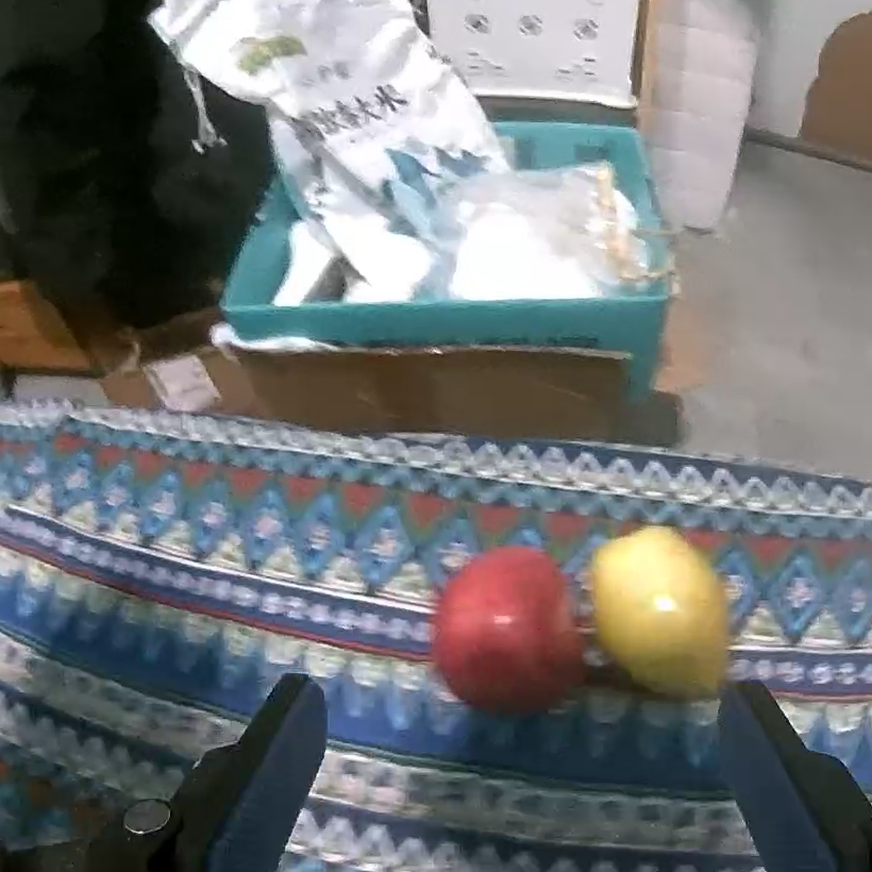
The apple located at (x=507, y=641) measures 6 cm across.
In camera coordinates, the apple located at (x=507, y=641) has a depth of 25 cm.
